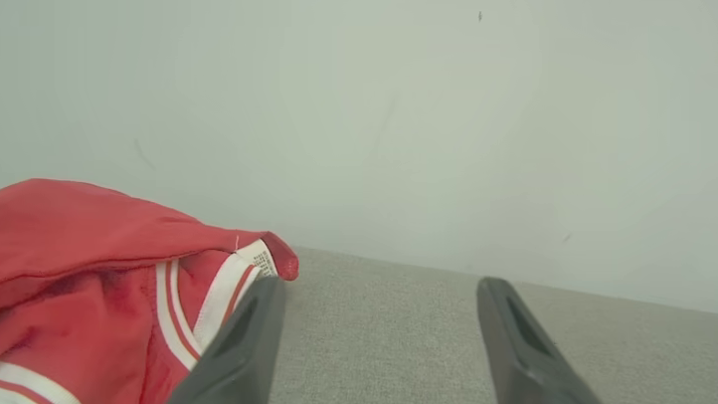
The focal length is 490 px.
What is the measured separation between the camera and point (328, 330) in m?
0.34

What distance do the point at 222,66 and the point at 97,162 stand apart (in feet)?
0.72

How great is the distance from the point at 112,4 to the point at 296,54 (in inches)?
8.89

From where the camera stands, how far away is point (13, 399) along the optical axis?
200 millimetres

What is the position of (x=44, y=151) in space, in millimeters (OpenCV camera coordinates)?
(-426, -68, 649)

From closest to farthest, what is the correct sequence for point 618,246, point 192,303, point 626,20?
point 192,303
point 626,20
point 618,246

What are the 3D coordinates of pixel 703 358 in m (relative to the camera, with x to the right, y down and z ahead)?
(0.293, 0.131, 0.378)

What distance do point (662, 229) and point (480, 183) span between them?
0.841 ft

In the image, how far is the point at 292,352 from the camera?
0.31 metres

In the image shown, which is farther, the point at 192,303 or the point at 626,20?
the point at 626,20

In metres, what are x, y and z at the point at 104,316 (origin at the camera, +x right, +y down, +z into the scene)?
(-0.128, 0.057, 0.230)

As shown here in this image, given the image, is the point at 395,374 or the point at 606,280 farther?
the point at 606,280

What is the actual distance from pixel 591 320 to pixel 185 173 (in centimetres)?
52.1

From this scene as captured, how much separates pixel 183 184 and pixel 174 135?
64 mm

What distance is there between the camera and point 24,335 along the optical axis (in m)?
0.22

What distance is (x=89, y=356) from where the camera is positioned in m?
0.21

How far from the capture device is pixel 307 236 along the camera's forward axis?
26.02 inches

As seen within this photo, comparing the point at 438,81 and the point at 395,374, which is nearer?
the point at 395,374

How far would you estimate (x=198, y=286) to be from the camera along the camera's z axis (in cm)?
28.8

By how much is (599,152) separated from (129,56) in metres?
0.59

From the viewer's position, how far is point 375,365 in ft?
1.02

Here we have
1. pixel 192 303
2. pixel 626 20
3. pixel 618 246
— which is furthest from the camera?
pixel 618 246

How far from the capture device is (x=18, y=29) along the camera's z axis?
0.61 metres
